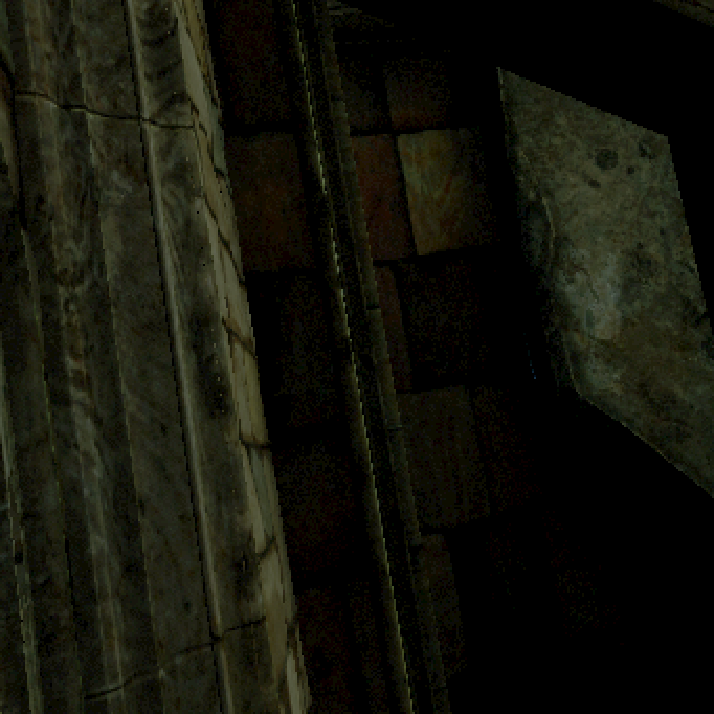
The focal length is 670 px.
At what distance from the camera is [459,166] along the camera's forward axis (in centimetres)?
596

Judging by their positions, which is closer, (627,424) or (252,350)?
(252,350)

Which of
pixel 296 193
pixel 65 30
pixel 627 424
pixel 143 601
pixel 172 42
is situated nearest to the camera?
pixel 143 601

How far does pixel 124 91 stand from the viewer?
1.84 m

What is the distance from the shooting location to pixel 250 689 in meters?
1.70

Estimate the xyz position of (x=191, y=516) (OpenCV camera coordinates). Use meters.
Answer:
(-0.38, 0.38, 1.72)

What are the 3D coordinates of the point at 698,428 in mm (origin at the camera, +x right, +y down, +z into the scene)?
(2754, 571, 5033)

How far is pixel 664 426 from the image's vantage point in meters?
5.06

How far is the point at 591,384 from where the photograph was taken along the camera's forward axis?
5.16 m

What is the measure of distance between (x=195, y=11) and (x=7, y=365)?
77.8 inches

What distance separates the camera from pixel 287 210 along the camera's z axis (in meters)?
3.09

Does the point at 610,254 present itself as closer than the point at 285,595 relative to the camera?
No

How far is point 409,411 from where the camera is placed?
568 cm

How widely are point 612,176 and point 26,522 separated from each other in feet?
16.7

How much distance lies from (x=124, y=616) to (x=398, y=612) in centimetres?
157

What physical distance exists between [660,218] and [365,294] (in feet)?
10.7

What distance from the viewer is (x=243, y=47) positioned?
10.4ft

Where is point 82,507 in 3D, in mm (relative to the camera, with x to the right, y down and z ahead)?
(-574, 323, 1566)

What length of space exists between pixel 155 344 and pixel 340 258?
4.78 ft

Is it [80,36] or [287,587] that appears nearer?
[80,36]

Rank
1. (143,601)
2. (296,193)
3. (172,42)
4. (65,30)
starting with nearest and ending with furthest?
(143,601) → (65,30) → (172,42) → (296,193)

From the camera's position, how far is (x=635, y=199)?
5.19 m

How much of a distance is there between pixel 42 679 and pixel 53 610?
12 cm
